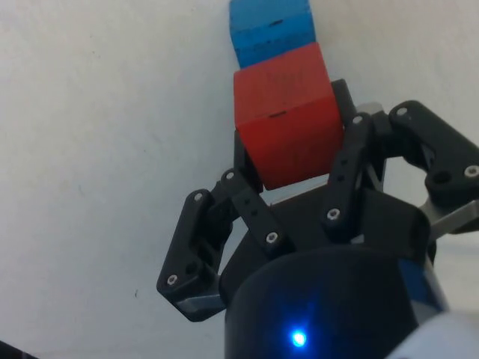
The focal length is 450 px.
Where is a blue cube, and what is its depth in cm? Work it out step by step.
Location: (269, 31)
Edges: (230, 35), (312, 19)
Span in pixels = sqrt((312 - 230)^2 + (35 - 19)^2) = 84 px
True span ≈ 4.9 cm
Depth = focal length * true span / span in pixels = 450 * 4.9 / 84 = 26.2 cm
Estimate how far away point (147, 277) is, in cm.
52.4
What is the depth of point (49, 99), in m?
0.360
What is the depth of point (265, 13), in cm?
27.9
